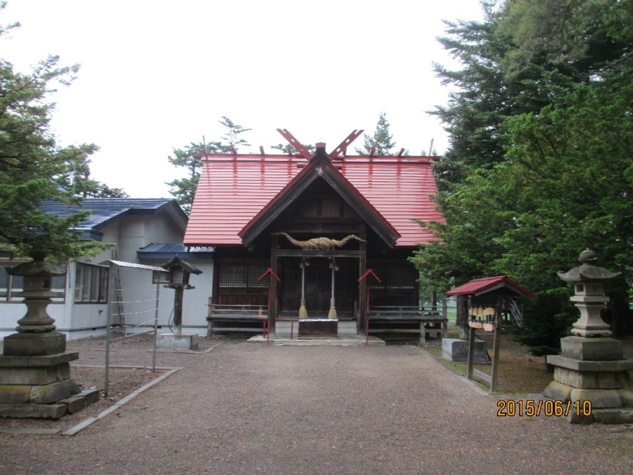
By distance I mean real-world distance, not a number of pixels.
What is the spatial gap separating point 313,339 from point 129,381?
6.06 meters

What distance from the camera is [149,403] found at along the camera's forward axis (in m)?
7.07

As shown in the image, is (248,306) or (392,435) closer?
(392,435)

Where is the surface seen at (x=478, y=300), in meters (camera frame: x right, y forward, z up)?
(2.84, 8.14, -1.11)

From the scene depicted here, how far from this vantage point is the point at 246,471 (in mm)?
4574

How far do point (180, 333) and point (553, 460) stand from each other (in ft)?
32.2

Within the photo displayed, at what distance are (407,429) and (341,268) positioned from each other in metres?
10.7

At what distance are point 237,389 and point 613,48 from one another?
17.4 meters

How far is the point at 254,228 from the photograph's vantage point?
13.8 meters

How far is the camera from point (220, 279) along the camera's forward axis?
54.9 feet

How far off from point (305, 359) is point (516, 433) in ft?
18.8

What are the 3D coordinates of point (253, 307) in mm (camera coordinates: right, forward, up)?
(-2235, 16484, -2488)

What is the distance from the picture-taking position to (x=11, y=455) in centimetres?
492

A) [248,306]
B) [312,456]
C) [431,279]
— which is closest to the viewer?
[312,456]

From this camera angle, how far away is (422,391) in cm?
784

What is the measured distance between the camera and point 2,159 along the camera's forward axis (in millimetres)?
7555

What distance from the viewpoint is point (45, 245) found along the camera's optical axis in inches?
258

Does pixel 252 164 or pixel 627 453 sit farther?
pixel 252 164

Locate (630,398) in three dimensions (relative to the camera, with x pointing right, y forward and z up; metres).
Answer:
(4.25, 6.27, -2.18)

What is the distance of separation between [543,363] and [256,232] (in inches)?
327

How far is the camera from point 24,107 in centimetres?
776

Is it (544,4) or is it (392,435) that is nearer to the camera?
(392,435)

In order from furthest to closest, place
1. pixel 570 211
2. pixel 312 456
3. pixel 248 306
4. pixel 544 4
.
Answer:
pixel 248 306
pixel 544 4
pixel 570 211
pixel 312 456
